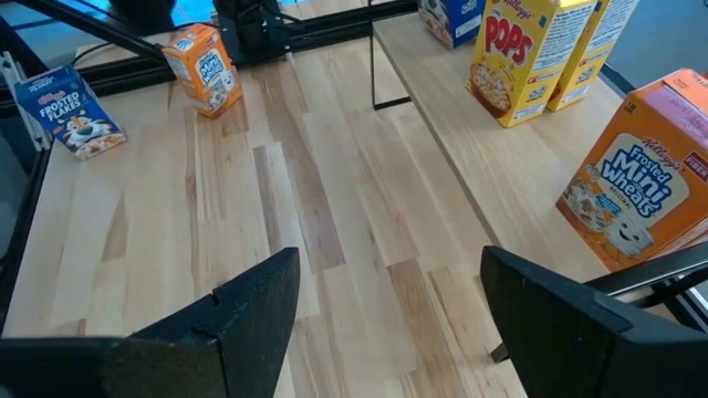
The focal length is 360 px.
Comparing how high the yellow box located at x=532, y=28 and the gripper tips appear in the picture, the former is higher.
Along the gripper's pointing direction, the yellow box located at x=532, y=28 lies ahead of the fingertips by 208 mm.
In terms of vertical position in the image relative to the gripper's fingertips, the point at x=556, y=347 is further down.
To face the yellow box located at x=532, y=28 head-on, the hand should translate 122 mm to the right and 83 mm up.
